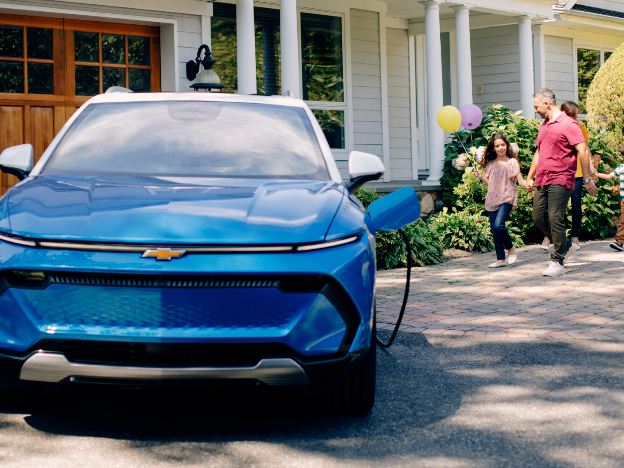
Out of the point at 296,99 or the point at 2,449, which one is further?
the point at 296,99

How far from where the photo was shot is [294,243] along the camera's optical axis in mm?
3258

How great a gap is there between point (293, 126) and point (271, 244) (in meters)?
1.46

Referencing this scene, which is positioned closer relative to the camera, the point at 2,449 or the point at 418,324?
the point at 2,449

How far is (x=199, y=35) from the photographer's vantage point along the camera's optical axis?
34.7ft

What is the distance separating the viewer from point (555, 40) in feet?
56.5

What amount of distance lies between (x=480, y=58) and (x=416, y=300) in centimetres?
1047

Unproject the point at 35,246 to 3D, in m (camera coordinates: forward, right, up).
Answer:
(3.25, -1.13, -0.05)

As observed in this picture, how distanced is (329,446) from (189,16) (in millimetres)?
8161

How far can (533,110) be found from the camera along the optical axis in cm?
1458

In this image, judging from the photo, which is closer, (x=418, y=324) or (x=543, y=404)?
(x=543, y=404)

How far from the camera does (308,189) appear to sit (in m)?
3.78

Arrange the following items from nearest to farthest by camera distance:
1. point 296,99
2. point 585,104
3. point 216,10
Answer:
point 296,99 → point 216,10 → point 585,104

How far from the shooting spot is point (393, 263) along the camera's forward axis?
31.8ft

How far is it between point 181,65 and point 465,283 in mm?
4815

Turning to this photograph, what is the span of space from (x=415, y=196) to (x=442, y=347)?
4.55ft

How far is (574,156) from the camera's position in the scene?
826 cm

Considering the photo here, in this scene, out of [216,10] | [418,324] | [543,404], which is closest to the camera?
[543,404]

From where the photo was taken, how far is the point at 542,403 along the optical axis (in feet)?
13.5

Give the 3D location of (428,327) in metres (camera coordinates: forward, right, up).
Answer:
(6.11, 0.90, -0.72)

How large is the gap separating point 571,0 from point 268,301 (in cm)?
1528

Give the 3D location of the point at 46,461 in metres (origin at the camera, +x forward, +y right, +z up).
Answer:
(3.27, -1.09, -0.94)

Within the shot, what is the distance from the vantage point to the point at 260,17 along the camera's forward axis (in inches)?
503
